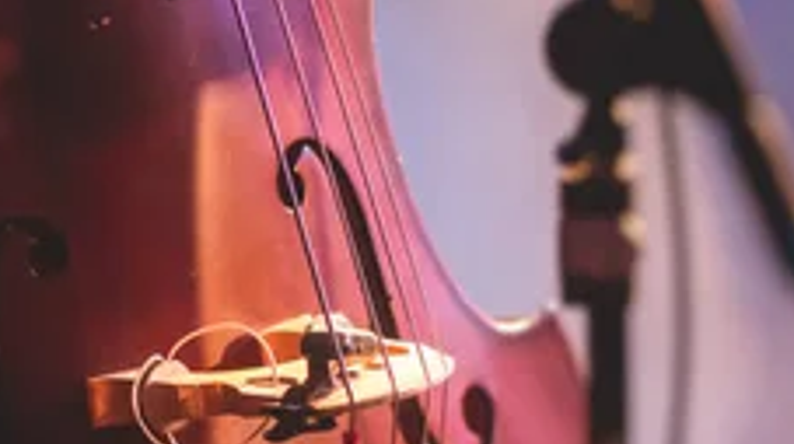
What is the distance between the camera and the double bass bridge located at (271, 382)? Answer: That's 108.6cm.
